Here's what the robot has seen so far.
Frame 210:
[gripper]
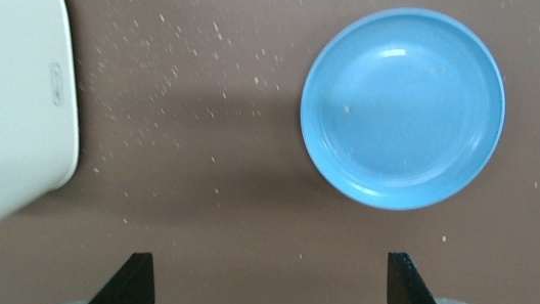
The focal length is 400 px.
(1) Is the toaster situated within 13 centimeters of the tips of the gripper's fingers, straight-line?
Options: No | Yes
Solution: No
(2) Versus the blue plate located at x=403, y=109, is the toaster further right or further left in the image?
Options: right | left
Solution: left
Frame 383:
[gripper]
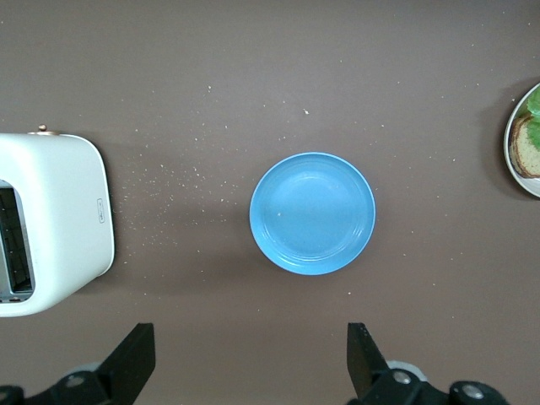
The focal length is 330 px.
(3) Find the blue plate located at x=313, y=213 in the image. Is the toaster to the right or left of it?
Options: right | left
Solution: left
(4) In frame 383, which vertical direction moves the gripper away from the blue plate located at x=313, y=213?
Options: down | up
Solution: down
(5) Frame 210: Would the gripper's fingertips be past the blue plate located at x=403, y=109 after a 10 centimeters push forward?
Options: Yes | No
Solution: No
